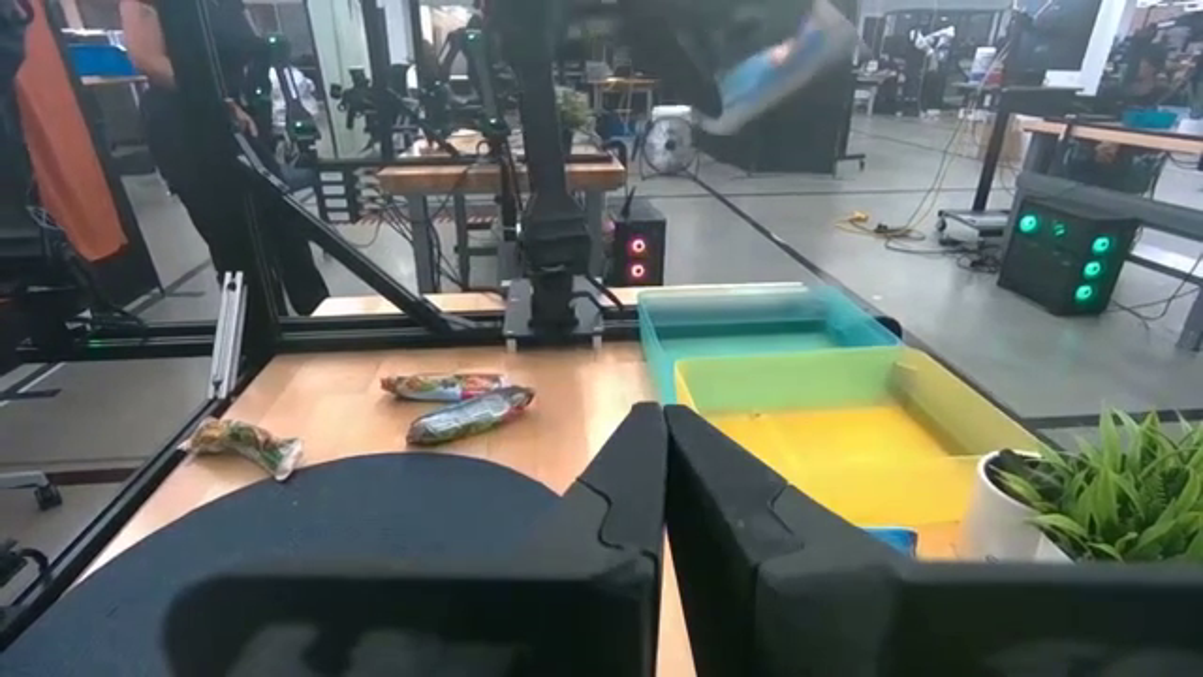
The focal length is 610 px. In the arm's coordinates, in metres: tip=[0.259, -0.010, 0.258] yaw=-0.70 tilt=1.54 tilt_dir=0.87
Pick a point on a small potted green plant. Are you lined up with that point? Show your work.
Small potted green plant: at (1109, 497)
Spot straight below the gripper: below the image
Offset right in the image ≈ 0.261 m
Offset up in the image ≈ 0.169 m
Image right, in the arm's axes = (cos(yaw), sin(yaw)) = (cos(-0.70), sin(-0.70)) = (0.765, -0.644)
Image up, in the arm's axes = (-sin(yaw), cos(yaw)) = (0.644, 0.765)
Move = offset right × image right + offset up × image up = 0.261 × (0.765, -0.644) + 0.169 × (0.644, 0.765) = (0.309, -0.039) m
Goal = tip + move = (0.259, -0.010) + (0.309, -0.039) = (0.568, -0.049) m
Distance to move = √(0.309² + (-0.039)²) = 0.311 m
Lined up (within 0.02 m)? 0.311 ≥ 0.02, so no
